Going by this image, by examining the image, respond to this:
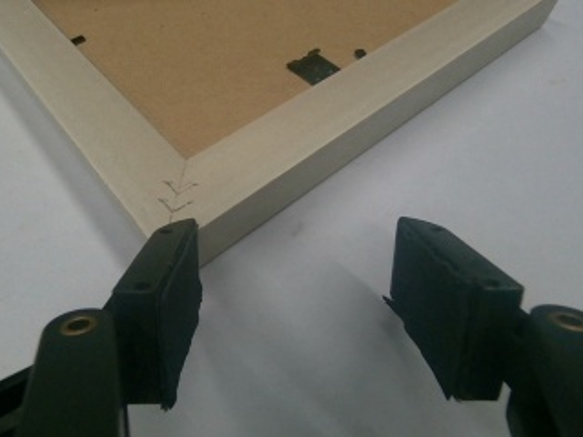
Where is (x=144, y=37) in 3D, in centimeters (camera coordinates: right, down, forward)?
(-6.8, -8.4, 17.7)

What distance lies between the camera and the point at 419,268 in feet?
0.27

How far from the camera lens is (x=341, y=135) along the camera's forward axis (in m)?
0.12

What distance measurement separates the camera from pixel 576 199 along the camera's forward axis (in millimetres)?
141

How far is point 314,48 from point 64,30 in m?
0.12

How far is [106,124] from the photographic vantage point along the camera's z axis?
0.383 feet

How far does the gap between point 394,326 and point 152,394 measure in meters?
0.07

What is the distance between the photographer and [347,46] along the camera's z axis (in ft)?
0.58

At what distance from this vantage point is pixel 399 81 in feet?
0.45

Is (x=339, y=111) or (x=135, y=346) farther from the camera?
(x=339, y=111)

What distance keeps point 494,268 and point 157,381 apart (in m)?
0.06

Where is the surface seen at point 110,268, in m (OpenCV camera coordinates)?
(-0.055, 0.015, 0.117)

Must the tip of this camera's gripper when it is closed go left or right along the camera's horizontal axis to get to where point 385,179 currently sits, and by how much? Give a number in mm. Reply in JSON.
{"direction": "right", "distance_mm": 32}

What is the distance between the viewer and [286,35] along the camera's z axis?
0.594 feet

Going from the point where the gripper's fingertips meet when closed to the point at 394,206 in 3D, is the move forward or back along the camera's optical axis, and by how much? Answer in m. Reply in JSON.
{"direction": "forward", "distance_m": 0.023}

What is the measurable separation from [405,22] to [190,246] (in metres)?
0.16

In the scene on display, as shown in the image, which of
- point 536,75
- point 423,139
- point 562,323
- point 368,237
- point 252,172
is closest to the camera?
point 562,323

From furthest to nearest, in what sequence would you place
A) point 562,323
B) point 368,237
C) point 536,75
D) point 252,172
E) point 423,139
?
point 536,75, point 423,139, point 368,237, point 252,172, point 562,323

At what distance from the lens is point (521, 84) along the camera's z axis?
0.17 m

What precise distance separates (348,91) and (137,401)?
108 mm

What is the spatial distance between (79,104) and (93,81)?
0.02 m

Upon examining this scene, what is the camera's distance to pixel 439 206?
136 mm

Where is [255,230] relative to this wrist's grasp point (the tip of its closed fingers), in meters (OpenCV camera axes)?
(-0.012, -0.003, 0.015)

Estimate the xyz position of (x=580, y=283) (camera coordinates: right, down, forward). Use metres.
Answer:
(0.086, 0.019, 0.124)

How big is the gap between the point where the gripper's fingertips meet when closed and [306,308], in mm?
20

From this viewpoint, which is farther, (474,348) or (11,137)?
(11,137)
